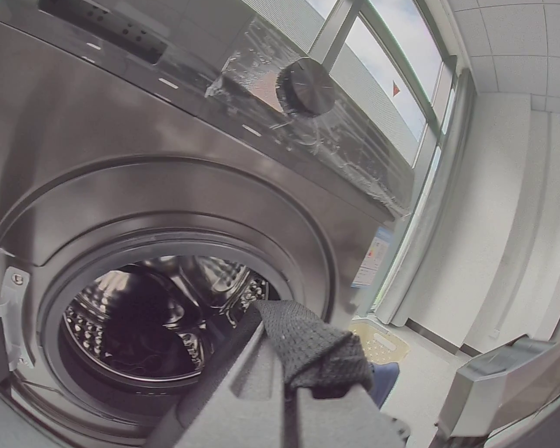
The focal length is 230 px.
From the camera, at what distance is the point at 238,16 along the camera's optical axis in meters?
0.143

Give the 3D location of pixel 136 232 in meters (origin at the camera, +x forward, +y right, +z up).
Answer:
(0.175, -0.122, -0.010)

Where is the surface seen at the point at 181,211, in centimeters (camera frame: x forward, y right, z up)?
(19.3, -8.8, 1.0)

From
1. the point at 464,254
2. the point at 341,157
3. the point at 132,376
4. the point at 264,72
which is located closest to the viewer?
the point at 264,72

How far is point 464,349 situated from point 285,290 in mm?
2667

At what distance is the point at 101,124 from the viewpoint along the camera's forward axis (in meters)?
0.126

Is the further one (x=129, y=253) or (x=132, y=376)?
(x=132, y=376)

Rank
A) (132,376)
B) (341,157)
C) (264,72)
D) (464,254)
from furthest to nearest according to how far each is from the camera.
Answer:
(464,254)
(132,376)
(341,157)
(264,72)

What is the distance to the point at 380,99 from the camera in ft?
4.513

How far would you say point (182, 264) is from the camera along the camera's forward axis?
1.659 feet

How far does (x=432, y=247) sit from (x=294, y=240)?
2377 millimetres

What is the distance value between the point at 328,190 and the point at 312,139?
0.065 metres

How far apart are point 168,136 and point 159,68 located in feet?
0.171

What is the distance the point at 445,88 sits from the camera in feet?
5.870

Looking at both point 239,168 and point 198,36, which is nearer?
point 198,36

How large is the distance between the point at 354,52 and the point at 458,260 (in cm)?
206.9

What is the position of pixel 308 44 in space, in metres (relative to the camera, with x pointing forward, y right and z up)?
(0.961, 0.147, 0.944)

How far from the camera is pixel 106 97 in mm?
120

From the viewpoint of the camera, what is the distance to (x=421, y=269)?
2087 millimetres

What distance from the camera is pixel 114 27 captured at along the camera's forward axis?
10.0cm

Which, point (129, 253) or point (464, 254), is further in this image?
point (464, 254)

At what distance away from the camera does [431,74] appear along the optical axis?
166.6cm

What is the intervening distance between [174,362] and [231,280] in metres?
0.259
